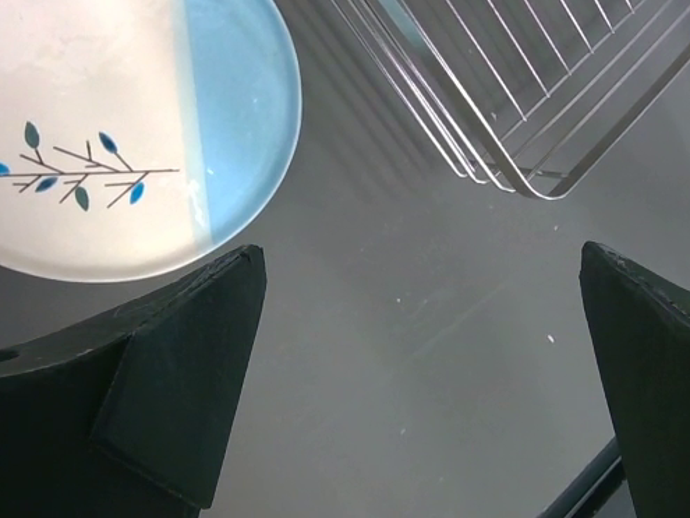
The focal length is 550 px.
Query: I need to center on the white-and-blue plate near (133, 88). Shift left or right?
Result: Left.
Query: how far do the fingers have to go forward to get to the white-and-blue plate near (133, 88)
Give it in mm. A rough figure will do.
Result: 153 mm.
